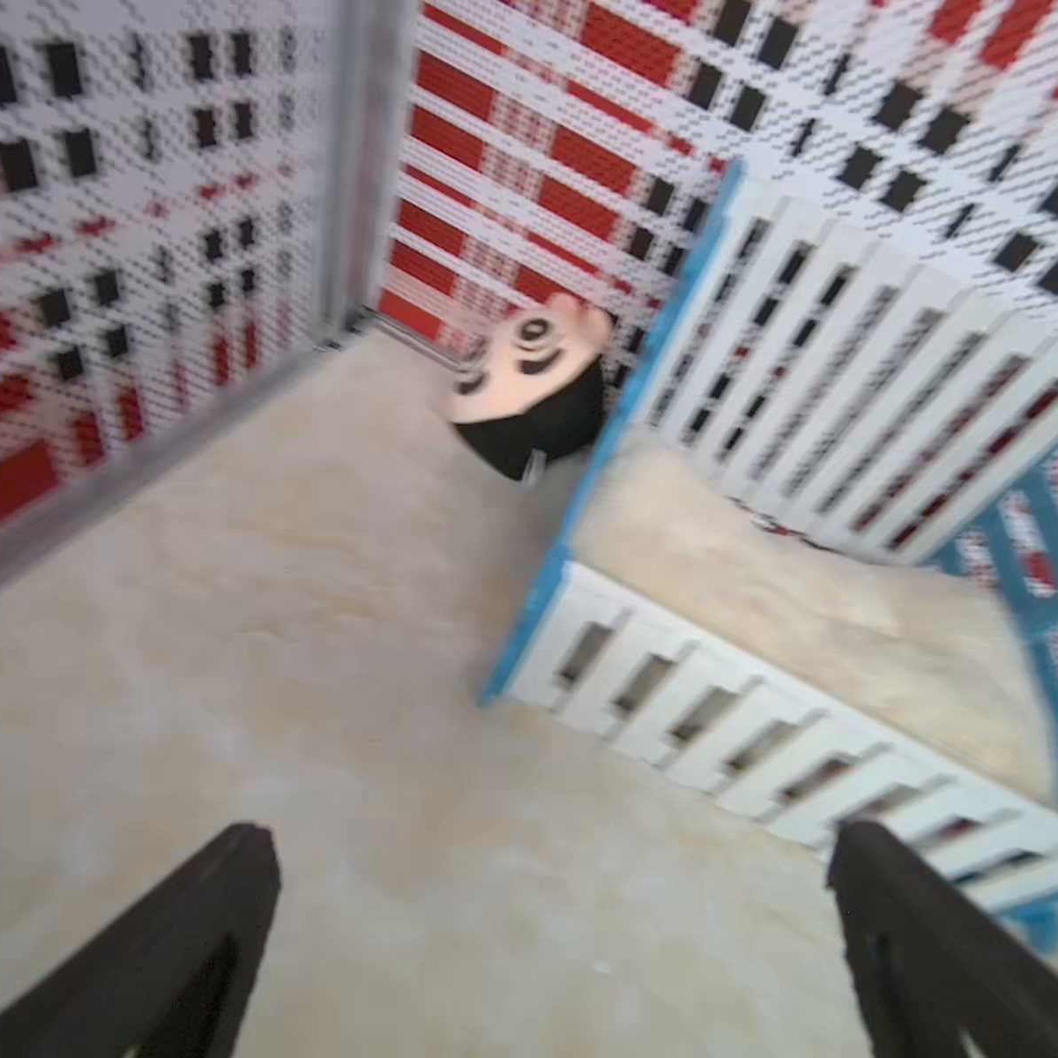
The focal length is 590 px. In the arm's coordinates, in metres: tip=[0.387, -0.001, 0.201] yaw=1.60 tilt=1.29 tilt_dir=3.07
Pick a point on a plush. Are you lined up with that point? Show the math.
Plush: pixel (523, 409)
Spot straight below the gripper: (376, 1039)
Gap right in the picture ≈ 0.023 m
Gap up in the picture ≈ 0.282 m
Picture right, in the arm's axes = (cos(yaw), sin(yaw)) = (cos(1.60), sin(1.60)) = (-0.029, 1.000)
Picture up, in the arm's axes = (-sin(yaw), cos(yaw)) = (-1.000, -0.029)
Move = gap right · picture right + gap up · picture up = 0.023 · (-0.029, 1.000) + 0.282 · (-1.000, -0.029) = (-0.283, 0.015) m
Target = tip + move = (0.387, -0.001) + (-0.283, 0.015) = (0.104, 0.014) m
Length of the move = √((-0.283)² + 0.015²) = 0.283 m
Lined up (within 0.02 m)? 0.283 ≥ 0.02, so no
